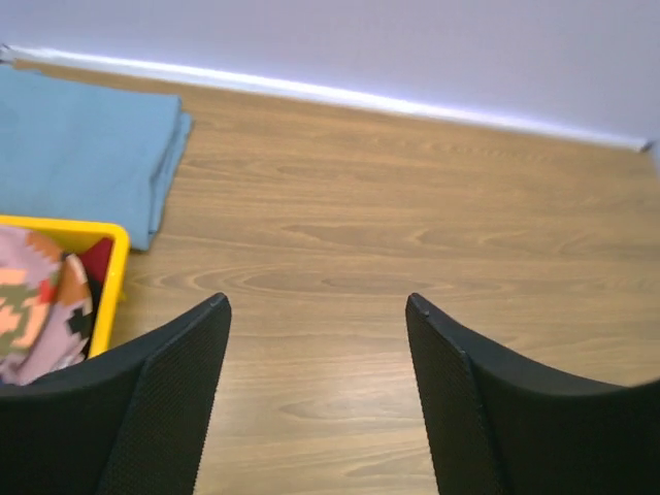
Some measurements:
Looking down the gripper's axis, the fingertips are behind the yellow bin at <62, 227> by 189 millimetres.
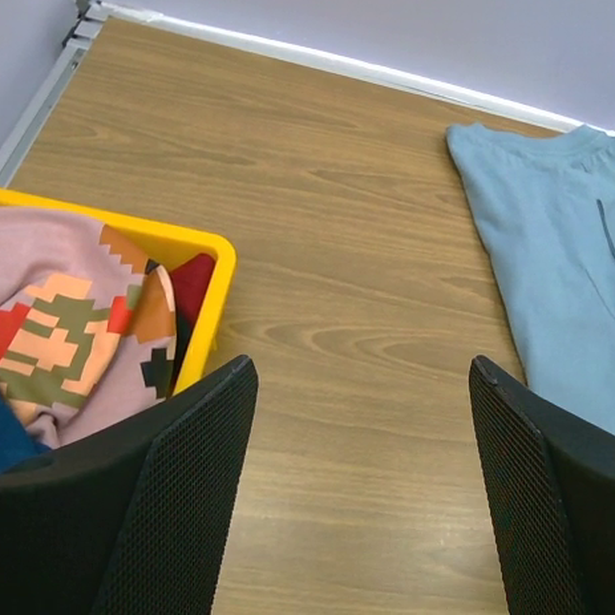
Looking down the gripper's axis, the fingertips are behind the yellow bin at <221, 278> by 150 millimetres.
